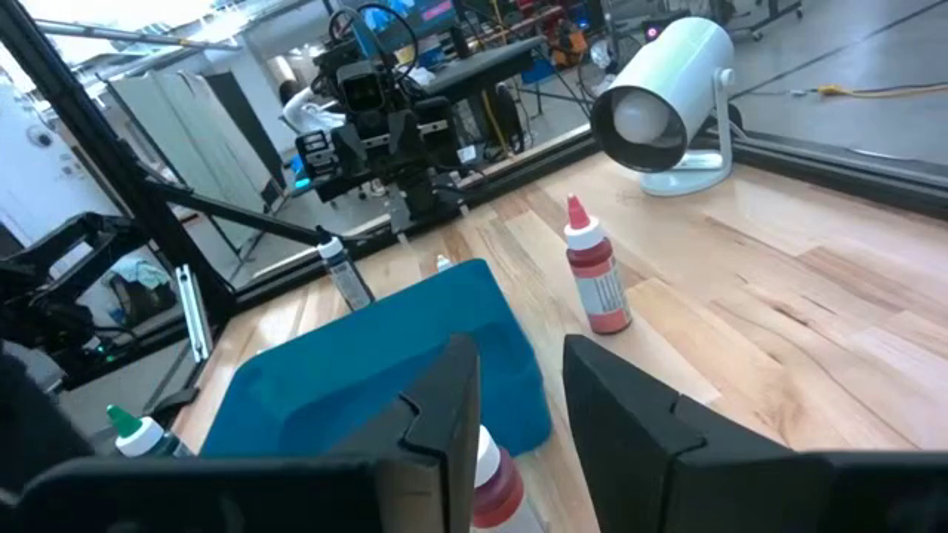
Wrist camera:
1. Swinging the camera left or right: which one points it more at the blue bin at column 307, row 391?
left
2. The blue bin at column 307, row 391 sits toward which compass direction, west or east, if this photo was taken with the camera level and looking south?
east
